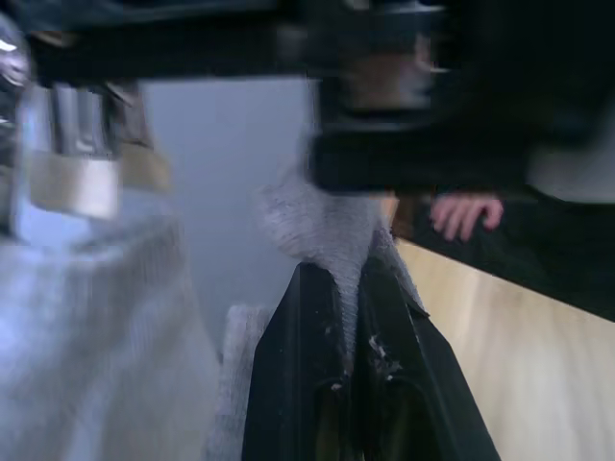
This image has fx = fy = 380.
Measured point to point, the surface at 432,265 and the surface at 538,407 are 169 millimeters apart.
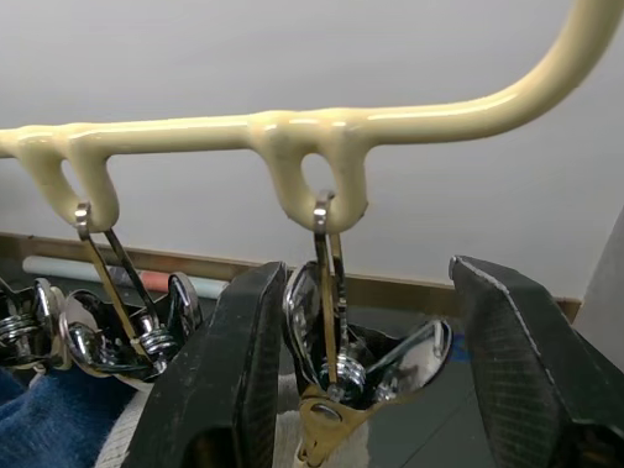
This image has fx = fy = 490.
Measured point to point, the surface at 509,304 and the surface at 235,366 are 44 millimeters apart.
